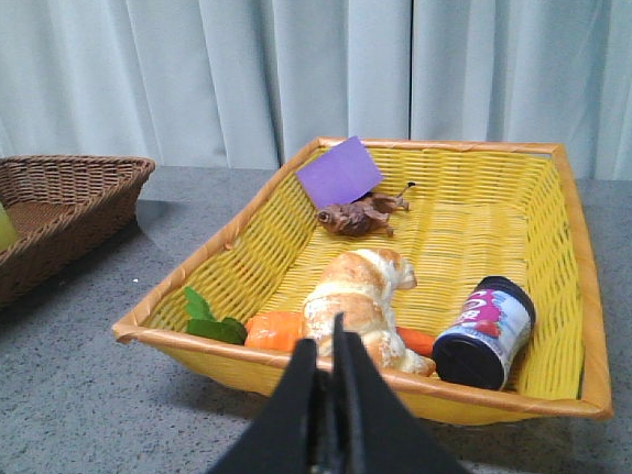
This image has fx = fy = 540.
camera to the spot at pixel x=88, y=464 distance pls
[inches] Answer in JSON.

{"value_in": 13.2}

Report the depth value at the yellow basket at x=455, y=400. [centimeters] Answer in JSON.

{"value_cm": 28.8}

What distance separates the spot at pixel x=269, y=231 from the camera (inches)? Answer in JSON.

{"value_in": 20.6}

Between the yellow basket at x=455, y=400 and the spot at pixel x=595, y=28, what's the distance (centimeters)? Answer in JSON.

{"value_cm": 54.6}

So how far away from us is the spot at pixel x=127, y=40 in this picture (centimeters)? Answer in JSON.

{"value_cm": 78.2}

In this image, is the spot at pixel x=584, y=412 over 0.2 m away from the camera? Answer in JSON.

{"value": true}

